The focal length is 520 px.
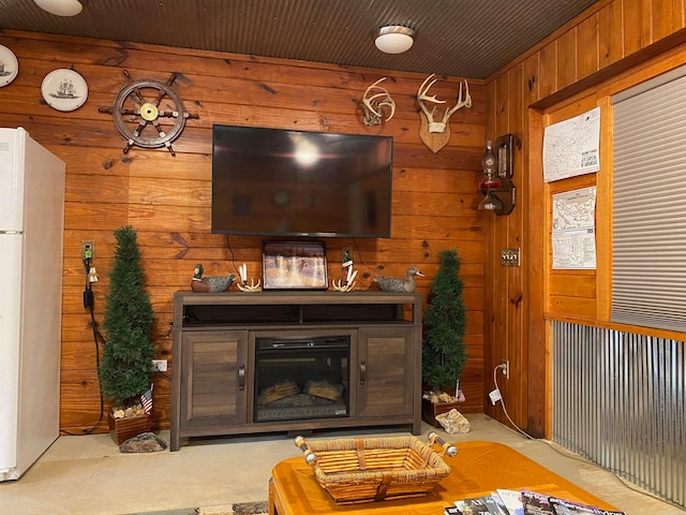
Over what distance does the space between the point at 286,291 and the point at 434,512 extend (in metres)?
2.08

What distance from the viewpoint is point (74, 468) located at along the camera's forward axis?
2.68 m

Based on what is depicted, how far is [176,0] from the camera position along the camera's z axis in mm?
2773

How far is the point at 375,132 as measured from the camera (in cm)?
372

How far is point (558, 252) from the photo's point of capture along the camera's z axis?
3.15 m

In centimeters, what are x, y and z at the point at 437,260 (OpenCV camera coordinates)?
(69, 2, 379)

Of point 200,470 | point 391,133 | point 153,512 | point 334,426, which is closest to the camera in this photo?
point 153,512

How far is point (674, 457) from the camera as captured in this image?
2.33 meters

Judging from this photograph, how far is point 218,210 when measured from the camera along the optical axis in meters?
3.22

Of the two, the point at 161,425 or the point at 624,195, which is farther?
the point at 161,425

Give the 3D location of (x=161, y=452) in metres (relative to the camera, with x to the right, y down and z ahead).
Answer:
(-1.03, 1.10, 2.94)

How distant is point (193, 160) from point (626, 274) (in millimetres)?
2658

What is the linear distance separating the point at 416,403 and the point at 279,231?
1.39 m

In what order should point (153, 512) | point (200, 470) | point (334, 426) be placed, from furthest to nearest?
point (334, 426) > point (200, 470) > point (153, 512)

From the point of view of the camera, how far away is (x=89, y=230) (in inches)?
129

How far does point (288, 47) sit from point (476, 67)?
1.32 m

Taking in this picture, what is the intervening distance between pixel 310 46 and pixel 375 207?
1120 mm

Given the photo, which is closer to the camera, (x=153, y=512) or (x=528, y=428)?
(x=153, y=512)

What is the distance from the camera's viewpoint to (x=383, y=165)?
3.47m

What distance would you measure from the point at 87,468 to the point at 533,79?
11.2ft

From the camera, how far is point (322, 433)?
3.25 meters

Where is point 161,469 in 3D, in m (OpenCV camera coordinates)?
(-0.94, 1.10, 2.68)

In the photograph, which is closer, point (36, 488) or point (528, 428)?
point (36, 488)
